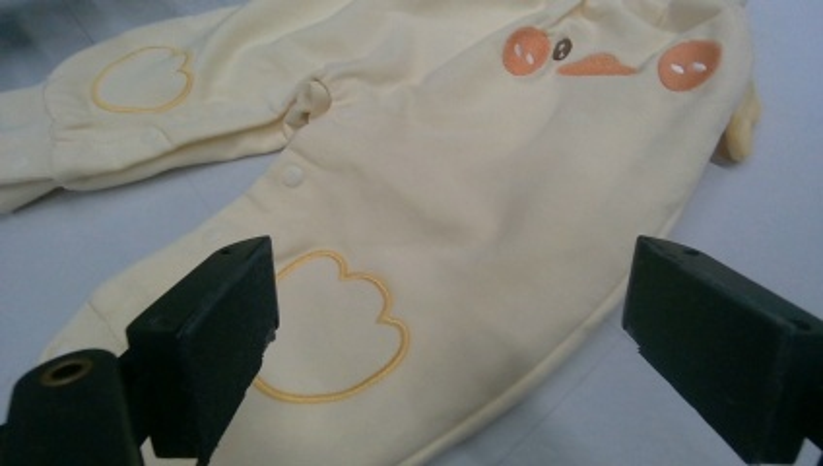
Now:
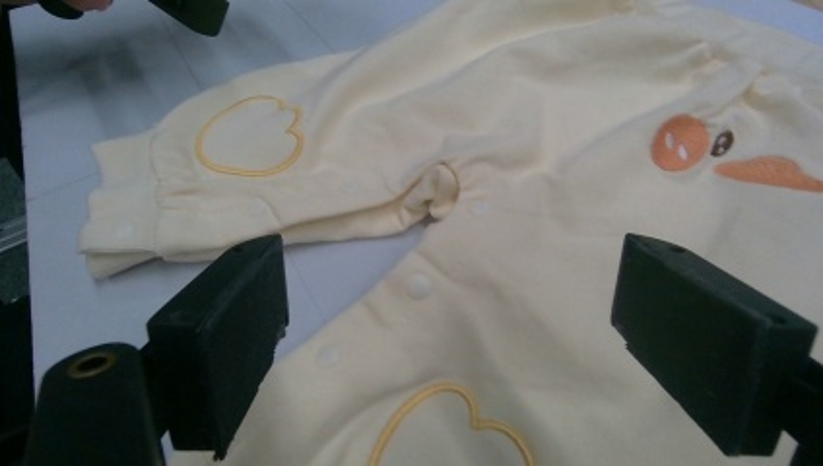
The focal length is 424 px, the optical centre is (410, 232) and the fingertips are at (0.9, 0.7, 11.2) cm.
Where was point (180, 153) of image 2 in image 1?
[74, 97]
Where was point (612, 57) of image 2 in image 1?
out of view
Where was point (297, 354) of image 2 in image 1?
[186, 239]
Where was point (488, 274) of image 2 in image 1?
[352, 160]
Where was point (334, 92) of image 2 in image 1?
[221, 35]
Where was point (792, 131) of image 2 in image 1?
[614, 32]
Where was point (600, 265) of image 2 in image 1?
[456, 148]
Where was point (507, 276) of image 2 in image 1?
[369, 161]
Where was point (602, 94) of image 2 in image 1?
[468, 21]
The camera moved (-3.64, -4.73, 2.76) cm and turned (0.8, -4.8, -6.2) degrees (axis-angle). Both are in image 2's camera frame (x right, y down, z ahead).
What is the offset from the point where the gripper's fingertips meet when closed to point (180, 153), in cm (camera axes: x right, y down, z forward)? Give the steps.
Match in image 1: (74, 97)
Lens distortion: small
With the camera's turn undone = (74, 97) rotated by (-0.8, 4.8, 6.2) degrees = (144, 80)
Shift in y = 80 - 153 = -73 px
Pixels from centre = 80 - 232 = -152 px
Depth = (focal length * move down - pixels from centre * move ahead) / shift = (424 * (-4.73) - (-152) * 2.76) / (-73) = (-2005.52 - (-419.52)) / (-73) = -1586 / (-73) = 21.7 cm
Right of the camera ~ -11.9 cm
Down from the camera ~ -4.1 cm
From the fingertips = (right, down, depth) - fingertips = (-11.9, -4.1, 21.7) - (0.9, 0.7, 11.2) = (-12.8, -4.8, 10.5) cm
Between the fingers? no
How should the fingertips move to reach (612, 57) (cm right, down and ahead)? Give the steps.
Match in image 1: out of view, so can't triangulate
Depth by eye ~ 24.4 cm
Right of the camera = (x - centre x) * depth / focal length = (612 - 410) * 24.4 / 424 = 11.6 cm
Down from the camera = (y - centre y) * depth / focal length = (57 - 232) * 24.4 / 424 = -10.1 cm
From the fingertips = (right, down, depth) - fingertips = (11.6, -10.1, 24.4) - (0.9, 0.7, 11.2) = (10.7, -10.8, 13.2) cm
Between the fingers? no
